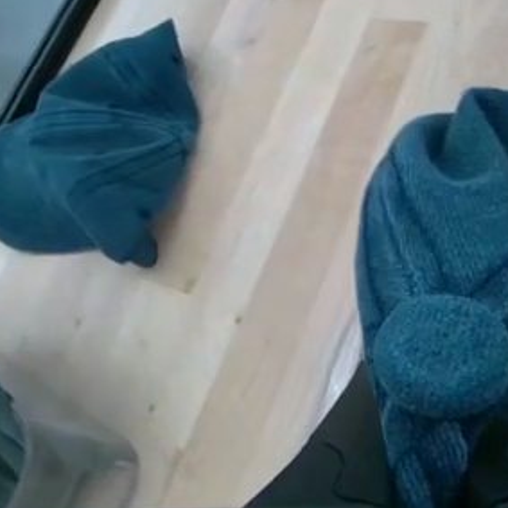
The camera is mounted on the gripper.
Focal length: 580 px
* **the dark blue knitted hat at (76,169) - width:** 5.0 inches
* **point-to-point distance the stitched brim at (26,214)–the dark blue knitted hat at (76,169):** 3.2 inches
